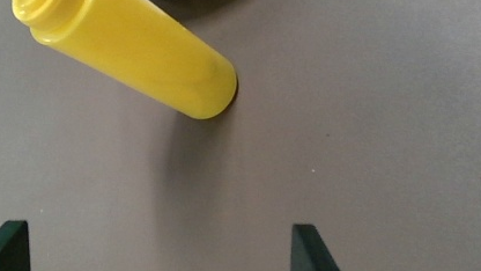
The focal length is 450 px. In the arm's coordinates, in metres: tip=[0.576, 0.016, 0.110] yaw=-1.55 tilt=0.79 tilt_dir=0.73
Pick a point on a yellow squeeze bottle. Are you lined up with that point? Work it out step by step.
Yellow squeeze bottle: at (79, 9)
Going straight down, the gripper lands at: (282, 250)
Offset right in the image ≈ -0.033 m
Offset up in the image ≈ 0.099 m
Image right, in the arm's axes = (cos(yaw), sin(yaw)) = (cos(-1.55), sin(-1.55)) = (0.021, -1.000)
Image up, in the arm's axes = (-sin(yaw), cos(yaw)) = (1.000, 0.021)
Move = offset right · image right + offset up · image up = -0.033 · (0.021, -1.000) + 0.099 · (1.000, 0.021) = (0.098, 0.035) m
Target = tip + move = (0.576, 0.016) + (0.098, 0.035) = (0.674, 0.051) m
Length of the move = √(0.098² + 0.035²) = 0.104 m
Lined up (within 0.02 m)? 0.104 ≥ 0.02, so no
